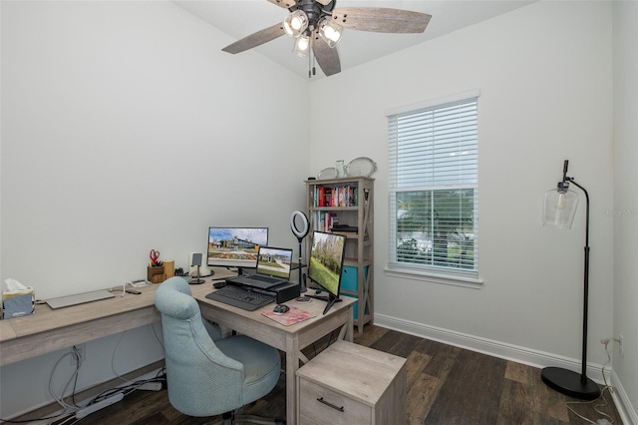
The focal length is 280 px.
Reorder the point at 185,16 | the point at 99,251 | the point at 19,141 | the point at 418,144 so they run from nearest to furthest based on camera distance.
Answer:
the point at 19,141 → the point at 99,251 → the point at 185,16 → the point at 418,144

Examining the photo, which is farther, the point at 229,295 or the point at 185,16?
the point at 185,16

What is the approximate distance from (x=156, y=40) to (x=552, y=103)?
3364mm

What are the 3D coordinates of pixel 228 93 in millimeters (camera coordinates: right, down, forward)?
(-937, -1237, 2908)

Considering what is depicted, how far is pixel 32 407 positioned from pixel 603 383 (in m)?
3.99

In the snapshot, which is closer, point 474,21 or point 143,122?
point 143,122

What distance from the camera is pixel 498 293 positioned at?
2.59 metres

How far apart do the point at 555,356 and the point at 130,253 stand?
3.57 m

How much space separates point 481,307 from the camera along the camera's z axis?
2.67 m

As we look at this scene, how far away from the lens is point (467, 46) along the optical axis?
2.76 metres

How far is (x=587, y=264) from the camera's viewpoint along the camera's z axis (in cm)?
207

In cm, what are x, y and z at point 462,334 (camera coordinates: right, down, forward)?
(141, 121, 277)

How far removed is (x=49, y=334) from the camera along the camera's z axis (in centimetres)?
141

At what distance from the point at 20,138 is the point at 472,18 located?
3666 millimetres

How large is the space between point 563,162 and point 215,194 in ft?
10.1

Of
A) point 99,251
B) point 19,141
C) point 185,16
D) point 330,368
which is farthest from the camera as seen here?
point 185,16

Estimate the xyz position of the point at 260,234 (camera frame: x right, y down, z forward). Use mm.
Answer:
(-519, 200, 2494)

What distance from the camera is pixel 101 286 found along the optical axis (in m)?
2.05

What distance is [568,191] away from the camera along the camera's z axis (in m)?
2.25

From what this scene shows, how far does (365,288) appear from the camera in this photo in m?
3.19

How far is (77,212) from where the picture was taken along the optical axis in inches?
76.5

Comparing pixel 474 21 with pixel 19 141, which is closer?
pixel 19 141

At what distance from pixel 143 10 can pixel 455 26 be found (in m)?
2.81
